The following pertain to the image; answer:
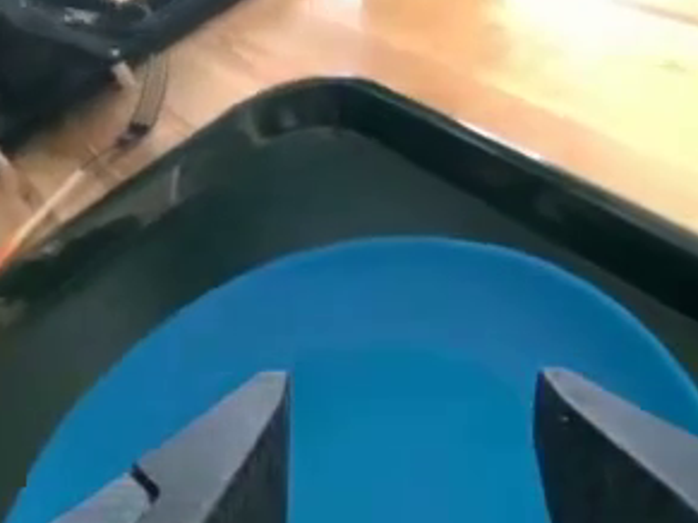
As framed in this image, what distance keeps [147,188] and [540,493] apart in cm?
27.8

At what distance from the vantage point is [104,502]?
6.7 centimetres

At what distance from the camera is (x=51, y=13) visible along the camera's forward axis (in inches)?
17.06

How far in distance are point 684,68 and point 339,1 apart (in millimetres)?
253

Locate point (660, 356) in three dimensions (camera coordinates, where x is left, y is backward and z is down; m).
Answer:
(-0.101, -0.253, 0.031)

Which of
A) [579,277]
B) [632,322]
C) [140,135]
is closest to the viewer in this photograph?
[632,322]

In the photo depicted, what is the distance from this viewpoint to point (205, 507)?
0.066 m

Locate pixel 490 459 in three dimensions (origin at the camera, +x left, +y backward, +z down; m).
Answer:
(-0.048, -0.263, 0.067)

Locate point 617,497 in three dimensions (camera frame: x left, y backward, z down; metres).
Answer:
(-0.028, -0.080, 0.024)

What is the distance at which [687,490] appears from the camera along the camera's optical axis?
0.231 ft

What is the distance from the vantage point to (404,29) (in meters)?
0.493

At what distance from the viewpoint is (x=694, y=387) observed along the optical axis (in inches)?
9.47

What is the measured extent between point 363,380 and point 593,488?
0.217 m

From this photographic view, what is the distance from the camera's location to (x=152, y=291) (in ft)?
1.278

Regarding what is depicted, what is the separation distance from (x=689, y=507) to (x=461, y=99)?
14.66 inches

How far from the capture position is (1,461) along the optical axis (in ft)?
1.111

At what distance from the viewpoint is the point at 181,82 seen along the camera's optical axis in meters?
0.536

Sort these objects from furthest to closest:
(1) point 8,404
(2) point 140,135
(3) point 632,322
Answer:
(2) point 140,135
(1) point 8,404
(3) point 632,322

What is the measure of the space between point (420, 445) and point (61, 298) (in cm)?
22.4

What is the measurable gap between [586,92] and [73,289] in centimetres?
28.3

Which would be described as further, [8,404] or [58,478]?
[8,404]

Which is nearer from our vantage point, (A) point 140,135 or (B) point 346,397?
(B) point 346,397

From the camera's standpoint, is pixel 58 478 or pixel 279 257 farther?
pixel 279 257
